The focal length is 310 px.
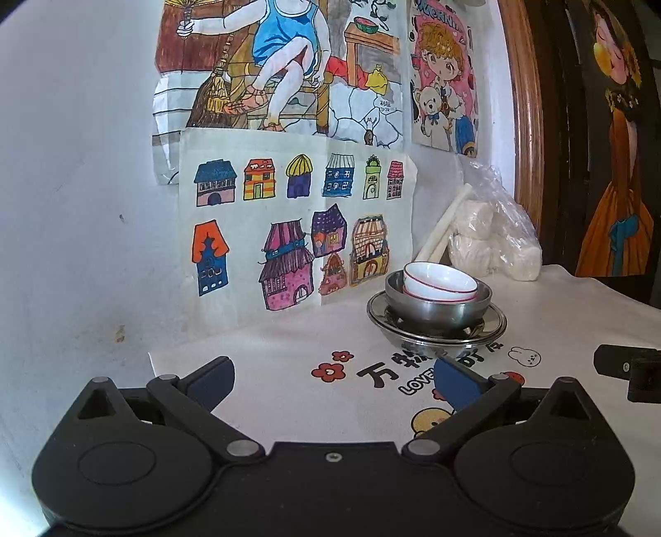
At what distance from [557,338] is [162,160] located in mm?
515

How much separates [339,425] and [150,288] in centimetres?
23.7

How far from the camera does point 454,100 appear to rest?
52.7cm

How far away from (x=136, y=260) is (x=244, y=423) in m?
0.198

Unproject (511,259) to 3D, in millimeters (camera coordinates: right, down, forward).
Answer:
(344, -49, 526)

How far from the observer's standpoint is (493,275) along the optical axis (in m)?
0.567

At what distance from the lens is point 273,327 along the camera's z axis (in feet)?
1.221

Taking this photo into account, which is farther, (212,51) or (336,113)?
(336,113)

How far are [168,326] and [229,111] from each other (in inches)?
9.87

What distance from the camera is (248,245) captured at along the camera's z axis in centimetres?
35.2

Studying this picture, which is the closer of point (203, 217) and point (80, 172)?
point (80, 172)

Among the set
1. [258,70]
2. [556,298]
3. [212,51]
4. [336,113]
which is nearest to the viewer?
[212,51]

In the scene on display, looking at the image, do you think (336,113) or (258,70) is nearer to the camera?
(258,70)

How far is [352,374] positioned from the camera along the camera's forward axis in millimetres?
288

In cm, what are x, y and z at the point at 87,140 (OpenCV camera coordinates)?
(-24.1, -14.2, 20.5)

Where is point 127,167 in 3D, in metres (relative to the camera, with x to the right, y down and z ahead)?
(-0.206, -0.117, 0.242)

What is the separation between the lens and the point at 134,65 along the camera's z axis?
0.206m

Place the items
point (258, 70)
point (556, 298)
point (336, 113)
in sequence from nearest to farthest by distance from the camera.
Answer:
point (258, 70) → point (336, 113) → point (556, 298)

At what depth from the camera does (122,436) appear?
0.053m

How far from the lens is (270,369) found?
0.292m

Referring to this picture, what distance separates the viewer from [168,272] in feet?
0.985

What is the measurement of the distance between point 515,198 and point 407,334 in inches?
23.42

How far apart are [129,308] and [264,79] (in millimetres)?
302
